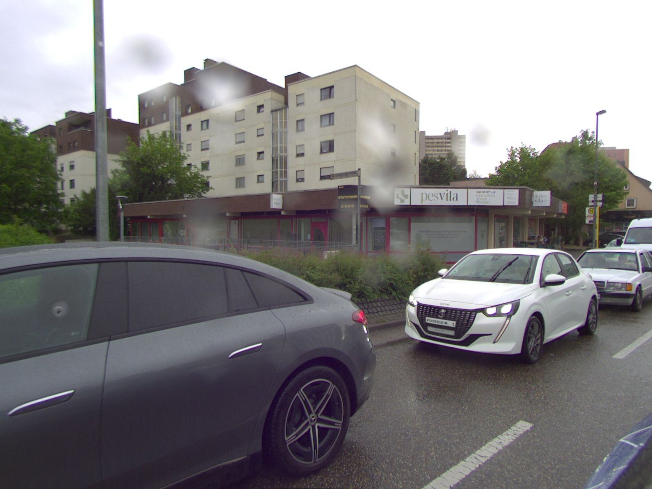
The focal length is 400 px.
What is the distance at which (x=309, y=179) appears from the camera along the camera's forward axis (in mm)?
44077

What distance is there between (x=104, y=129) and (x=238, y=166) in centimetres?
4639

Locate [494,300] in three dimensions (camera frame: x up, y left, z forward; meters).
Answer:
(-0.66, -2.10, 5.14)

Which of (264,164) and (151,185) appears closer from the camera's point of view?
(151,185)

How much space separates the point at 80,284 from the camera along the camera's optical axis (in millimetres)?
2106

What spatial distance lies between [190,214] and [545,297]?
28867mm

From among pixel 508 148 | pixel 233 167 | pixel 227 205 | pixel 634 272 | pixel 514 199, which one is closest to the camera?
pixel 634 272

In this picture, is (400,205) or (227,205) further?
(227,205)

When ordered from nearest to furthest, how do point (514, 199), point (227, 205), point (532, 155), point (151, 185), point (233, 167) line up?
1. point (514, 199)
2. point (227, 205)
3. point (151, 185)
4. point (532, 155)
5. point (233, 167)

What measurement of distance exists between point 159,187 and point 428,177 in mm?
45941

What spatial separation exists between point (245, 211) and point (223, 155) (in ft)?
89.2

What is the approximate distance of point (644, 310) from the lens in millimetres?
9258

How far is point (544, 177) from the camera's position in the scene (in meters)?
43.7

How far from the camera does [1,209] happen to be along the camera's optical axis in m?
36.0

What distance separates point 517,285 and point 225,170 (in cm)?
5026

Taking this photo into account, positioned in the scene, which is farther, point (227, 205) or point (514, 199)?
point (227, 205)

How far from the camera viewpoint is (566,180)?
3900cm

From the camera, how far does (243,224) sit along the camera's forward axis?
28457 millimetres

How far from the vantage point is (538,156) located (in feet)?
140

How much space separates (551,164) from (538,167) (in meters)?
1.70

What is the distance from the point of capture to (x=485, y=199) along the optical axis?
21.0 m

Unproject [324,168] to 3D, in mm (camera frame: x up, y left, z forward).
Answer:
(7761, 244, 42941)

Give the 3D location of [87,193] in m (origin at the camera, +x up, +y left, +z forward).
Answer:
(7.07, 34.68, 57.18)
